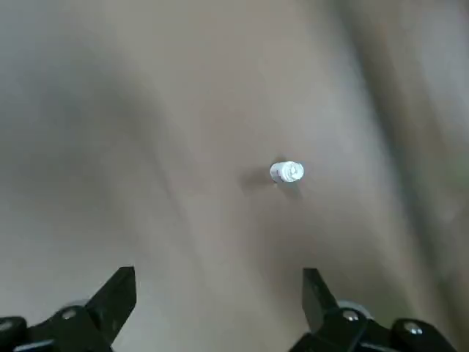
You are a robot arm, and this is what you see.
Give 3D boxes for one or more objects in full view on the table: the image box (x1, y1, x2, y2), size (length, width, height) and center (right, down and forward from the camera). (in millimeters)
small white bottle: [270, 161, 304, 183]; [33, 32, 55]; [83, -6, 473] mm

